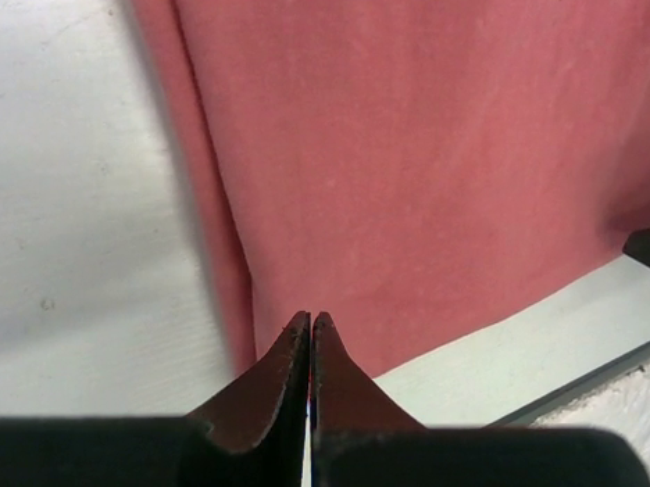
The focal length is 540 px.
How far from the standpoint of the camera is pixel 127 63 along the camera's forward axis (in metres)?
0.16

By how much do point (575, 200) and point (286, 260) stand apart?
0.495 feet

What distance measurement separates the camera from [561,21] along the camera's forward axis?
222 mm

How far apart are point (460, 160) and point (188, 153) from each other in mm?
110

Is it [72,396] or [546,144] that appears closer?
[72,396]

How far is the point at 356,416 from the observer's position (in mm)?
83

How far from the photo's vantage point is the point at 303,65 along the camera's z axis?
0.18m

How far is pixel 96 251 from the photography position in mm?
174

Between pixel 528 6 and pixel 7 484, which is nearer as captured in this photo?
pixel 7 484

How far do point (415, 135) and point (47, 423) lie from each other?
18.7 cm

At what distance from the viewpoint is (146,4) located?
0.505 ft

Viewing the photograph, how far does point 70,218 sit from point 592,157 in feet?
0.74

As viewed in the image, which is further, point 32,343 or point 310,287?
point 310,287

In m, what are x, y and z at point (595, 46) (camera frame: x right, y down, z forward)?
(0.117, -0.086, 0.233)

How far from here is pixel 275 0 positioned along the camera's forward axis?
0.543 ft

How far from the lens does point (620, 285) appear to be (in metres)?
0.32

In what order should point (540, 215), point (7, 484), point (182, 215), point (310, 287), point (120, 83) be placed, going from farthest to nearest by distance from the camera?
point (540, 215)
point (310, 287)
point (182, 215)
point (120, 83)
point (7, 484)

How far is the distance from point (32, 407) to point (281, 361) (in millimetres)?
117

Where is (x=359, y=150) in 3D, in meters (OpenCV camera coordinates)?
(0.012, -0.034, 0.197)

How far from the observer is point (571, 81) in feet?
0.77

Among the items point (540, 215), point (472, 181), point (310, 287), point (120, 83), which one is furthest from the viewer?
point (540, 215)

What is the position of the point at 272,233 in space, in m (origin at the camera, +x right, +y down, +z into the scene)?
(-0.018, -0.003, 0.191)

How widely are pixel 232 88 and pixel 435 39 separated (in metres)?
0.08
